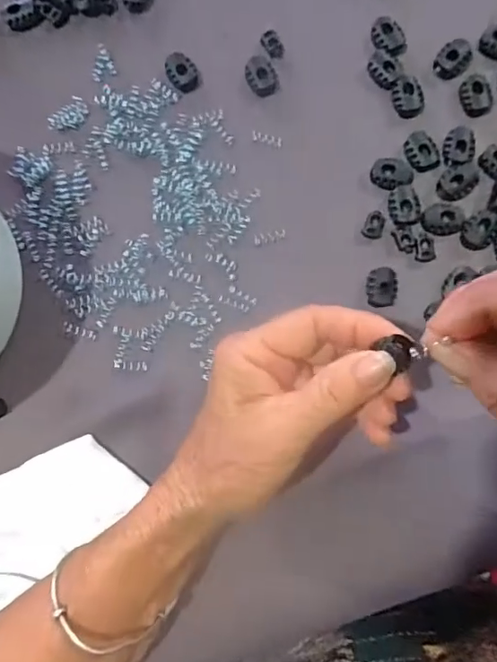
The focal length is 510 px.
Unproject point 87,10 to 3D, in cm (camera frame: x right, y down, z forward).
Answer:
(-10.1, -20.1, 31.9)

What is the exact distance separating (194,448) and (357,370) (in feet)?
0.27

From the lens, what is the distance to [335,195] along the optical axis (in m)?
0.30

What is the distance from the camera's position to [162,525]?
0.761ft

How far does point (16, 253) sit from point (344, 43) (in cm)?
23.3

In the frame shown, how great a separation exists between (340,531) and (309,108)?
25.0 cm

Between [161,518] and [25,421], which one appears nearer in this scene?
[161,518]

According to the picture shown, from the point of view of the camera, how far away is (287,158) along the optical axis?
0.31m

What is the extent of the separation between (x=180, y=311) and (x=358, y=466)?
135 millimetres

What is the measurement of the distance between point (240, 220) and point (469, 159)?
0.448 ft

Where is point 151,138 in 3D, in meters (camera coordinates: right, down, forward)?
(-0.059, -0.116, 0.308)

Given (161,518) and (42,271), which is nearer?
(161,518)

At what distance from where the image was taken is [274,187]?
0.999 ft

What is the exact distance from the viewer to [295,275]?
0.979 ft

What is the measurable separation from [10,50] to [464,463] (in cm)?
37.0

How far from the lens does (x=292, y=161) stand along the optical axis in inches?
12.06

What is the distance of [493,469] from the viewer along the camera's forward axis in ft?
0.88

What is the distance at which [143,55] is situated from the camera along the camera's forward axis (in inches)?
12.48

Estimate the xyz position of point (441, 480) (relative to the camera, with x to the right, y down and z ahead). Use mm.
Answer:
(105, 81, 278)

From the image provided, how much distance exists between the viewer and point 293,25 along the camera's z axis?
0.32m
